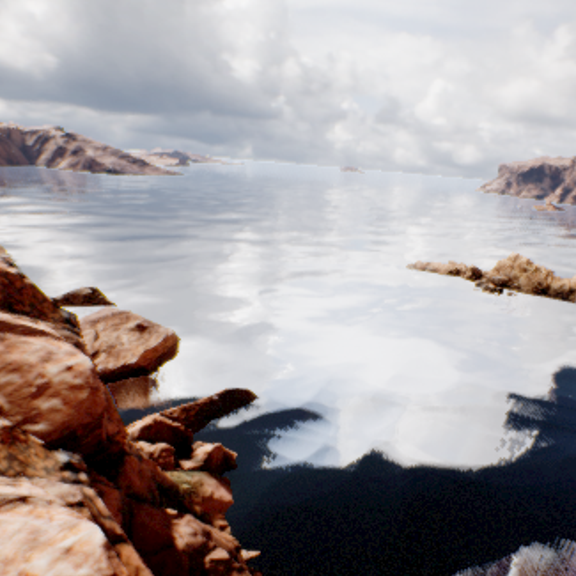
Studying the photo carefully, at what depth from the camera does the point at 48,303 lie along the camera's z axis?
1174cm

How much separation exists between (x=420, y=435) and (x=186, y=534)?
10.1 metres

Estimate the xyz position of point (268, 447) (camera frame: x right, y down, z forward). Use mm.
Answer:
(-534, 4999, 17487)

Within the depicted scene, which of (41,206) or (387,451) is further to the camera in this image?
(41,206)

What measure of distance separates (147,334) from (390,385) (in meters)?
9.73

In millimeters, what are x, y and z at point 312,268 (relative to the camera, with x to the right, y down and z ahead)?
(2300, -1417, 46838)

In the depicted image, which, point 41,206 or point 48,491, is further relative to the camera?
point 41,206

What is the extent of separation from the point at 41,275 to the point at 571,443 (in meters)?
33.9

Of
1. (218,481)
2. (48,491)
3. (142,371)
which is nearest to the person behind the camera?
(48,491)

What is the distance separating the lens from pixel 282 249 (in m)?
55.5

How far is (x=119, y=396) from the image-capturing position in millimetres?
21163

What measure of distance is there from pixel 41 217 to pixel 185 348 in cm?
4747

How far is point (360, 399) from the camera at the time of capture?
69.4 feet

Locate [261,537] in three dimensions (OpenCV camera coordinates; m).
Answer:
(-0.59, 5.93, 13.07)

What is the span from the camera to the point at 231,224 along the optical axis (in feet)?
235

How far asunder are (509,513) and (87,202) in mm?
80171

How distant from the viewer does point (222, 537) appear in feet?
39.7

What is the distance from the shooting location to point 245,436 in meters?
18.2

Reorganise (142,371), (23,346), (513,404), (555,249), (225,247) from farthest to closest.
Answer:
1. (555,249)
2. (225,247)
3. (142,371)
4. (513,404)
5. (23,346)

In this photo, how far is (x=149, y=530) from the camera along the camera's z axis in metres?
10.2

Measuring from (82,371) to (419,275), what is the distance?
128ft

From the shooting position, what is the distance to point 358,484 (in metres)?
15.3

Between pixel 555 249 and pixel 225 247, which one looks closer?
pixel 225 247
